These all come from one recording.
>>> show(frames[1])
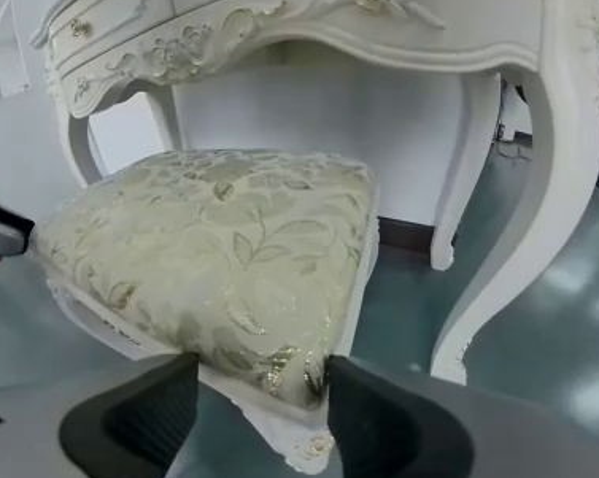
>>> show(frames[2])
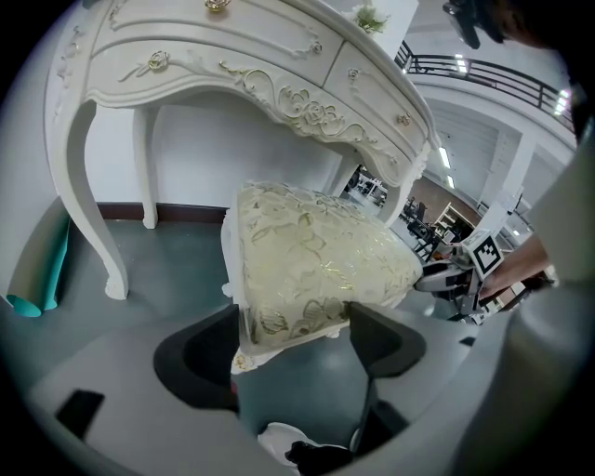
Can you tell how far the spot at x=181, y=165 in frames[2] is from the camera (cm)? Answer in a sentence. The camera is separated from the spot at x=181, y=165 in frames[2] by 45.9 cm.
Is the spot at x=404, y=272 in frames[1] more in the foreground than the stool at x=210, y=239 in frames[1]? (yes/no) No.
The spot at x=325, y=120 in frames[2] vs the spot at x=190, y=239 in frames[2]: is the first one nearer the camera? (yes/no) Yes.
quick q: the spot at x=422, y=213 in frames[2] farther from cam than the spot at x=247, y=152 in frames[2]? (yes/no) Yes.
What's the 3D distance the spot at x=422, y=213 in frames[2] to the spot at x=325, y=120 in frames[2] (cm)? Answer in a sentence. Taking depth into account, the spot at x=422, y=213 in frames[2] and the spot at x=325, y=120 in frames[2] are 341.5 cm apart.
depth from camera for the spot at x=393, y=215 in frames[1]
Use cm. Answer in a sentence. The spot at x=393, y=215 in frames[1] is at a depth of 70.9 cm.
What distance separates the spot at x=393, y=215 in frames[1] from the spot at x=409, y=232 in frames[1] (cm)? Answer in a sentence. The 3D distance between the spot at x=393, y=215 in frames[1] and the spot at x=409, y=232 in frames[1] comes to 6.9 cm.
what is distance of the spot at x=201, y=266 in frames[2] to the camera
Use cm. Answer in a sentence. Looking through the camera, the spot at x=201, y=266 in frames[2] is about 51.6 cm away.
